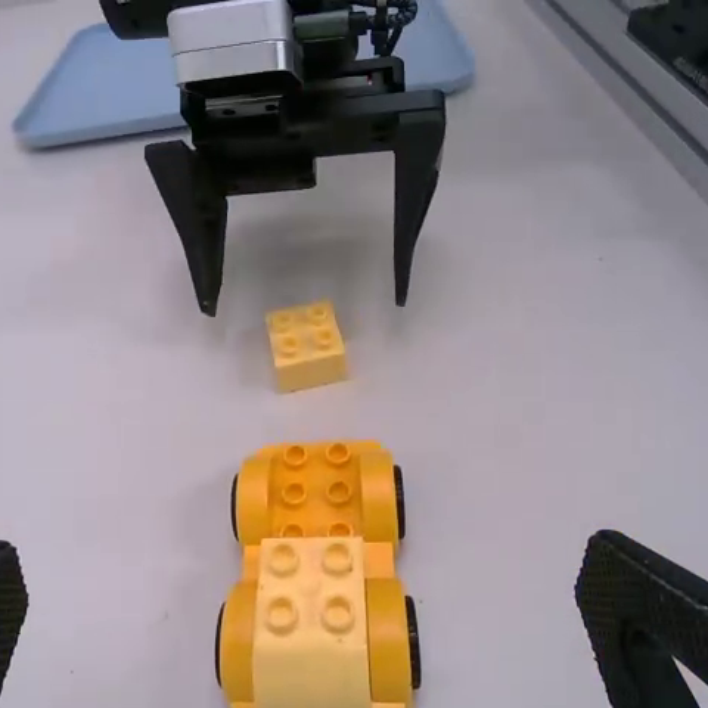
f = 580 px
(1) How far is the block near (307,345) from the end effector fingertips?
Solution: Something like 172 mm.
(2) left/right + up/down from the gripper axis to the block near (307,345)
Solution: The gripper should go 3 mm right and 37 mm down.
